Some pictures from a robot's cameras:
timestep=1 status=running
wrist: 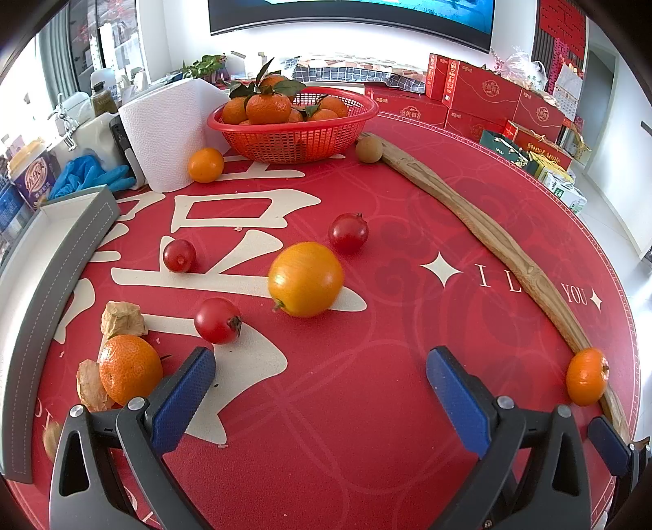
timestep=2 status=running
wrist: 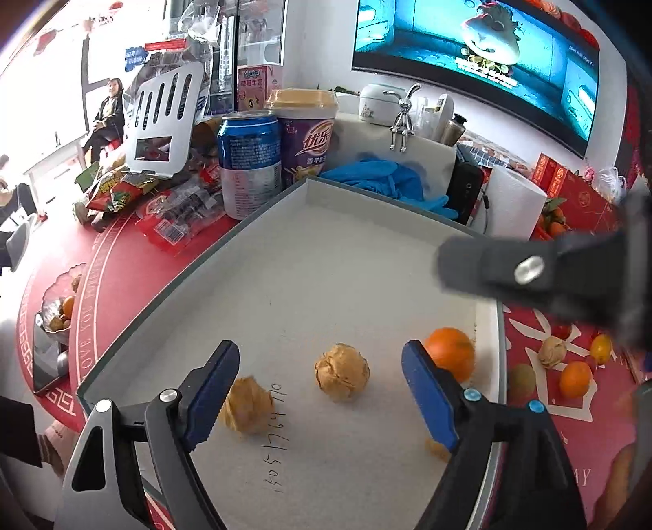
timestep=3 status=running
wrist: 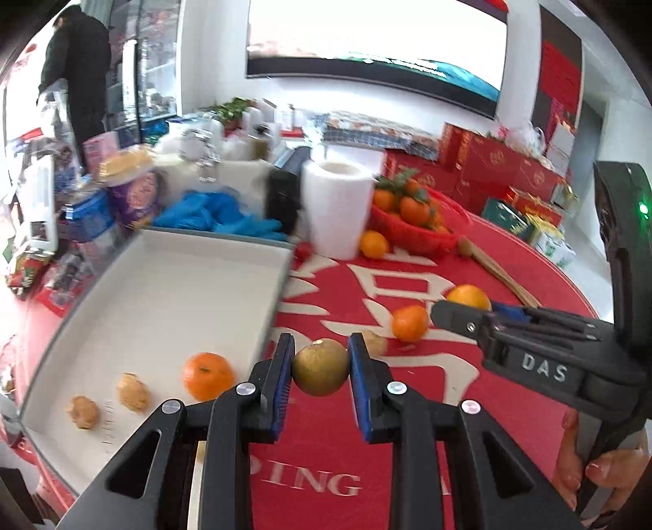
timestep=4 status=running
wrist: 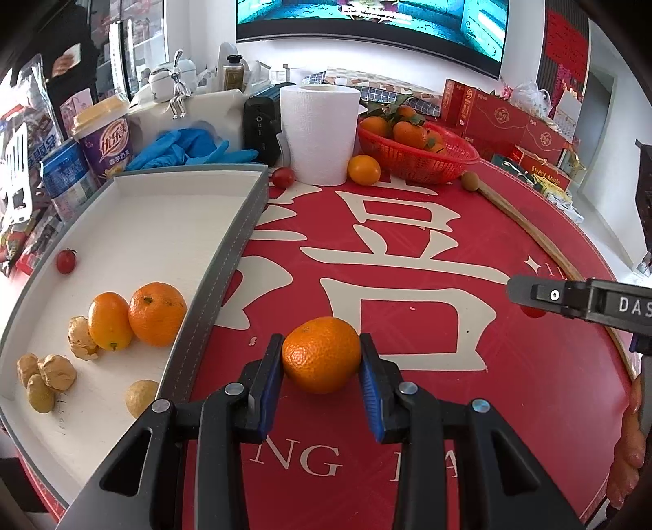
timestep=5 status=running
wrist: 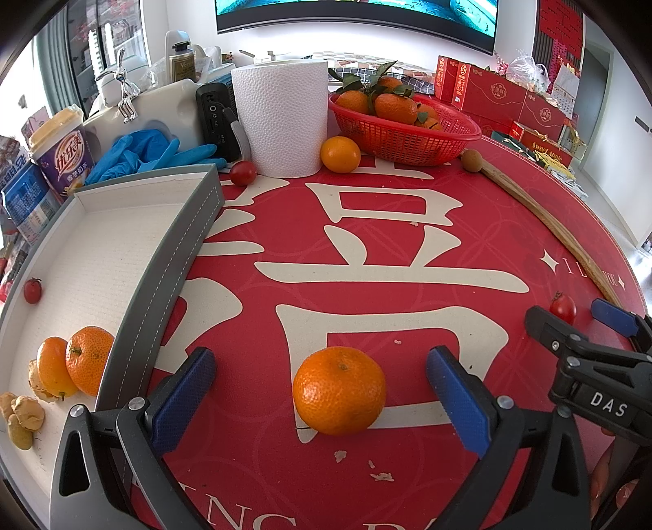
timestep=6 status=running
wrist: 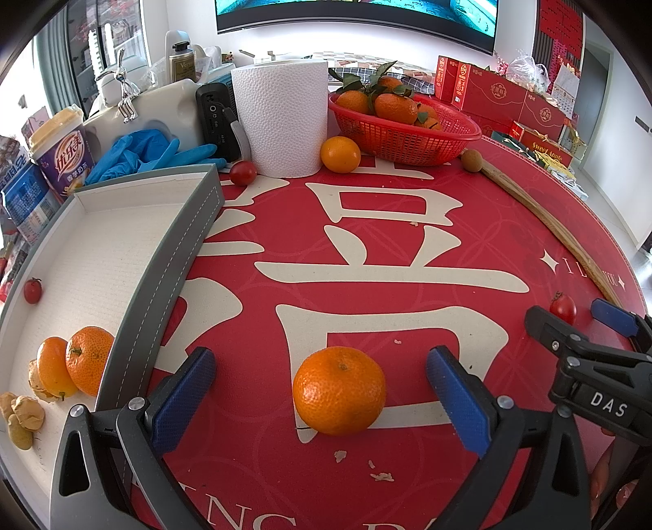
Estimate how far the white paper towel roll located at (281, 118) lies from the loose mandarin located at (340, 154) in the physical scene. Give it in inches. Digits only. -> 2
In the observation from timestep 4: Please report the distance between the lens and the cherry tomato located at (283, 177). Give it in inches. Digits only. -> 9
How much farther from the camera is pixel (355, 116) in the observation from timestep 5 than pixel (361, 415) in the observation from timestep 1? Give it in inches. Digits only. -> 3
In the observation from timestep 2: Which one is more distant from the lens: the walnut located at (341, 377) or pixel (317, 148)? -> pixel (317, 148)
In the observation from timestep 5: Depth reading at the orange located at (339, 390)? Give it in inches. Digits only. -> 3
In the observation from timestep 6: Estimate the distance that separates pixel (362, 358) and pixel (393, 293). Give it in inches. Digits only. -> 2
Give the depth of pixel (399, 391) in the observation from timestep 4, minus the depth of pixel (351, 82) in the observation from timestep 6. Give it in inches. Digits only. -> -4
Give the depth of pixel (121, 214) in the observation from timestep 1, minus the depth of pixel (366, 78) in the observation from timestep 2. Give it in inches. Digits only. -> -46
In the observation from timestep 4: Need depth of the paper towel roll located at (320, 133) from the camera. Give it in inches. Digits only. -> 8
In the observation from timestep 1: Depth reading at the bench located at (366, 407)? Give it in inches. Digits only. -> 4
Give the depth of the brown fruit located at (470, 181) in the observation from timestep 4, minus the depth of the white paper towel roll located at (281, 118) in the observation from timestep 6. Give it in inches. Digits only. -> 4
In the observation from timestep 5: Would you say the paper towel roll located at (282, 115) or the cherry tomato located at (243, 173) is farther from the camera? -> cherry tomato
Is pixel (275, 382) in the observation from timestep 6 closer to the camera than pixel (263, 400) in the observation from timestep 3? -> no
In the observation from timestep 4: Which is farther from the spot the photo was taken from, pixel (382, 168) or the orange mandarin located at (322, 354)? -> pixel (382, 168)
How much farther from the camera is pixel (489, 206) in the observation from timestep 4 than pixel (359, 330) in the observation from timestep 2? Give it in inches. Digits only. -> 4
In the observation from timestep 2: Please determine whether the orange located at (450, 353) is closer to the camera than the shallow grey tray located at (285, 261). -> yes
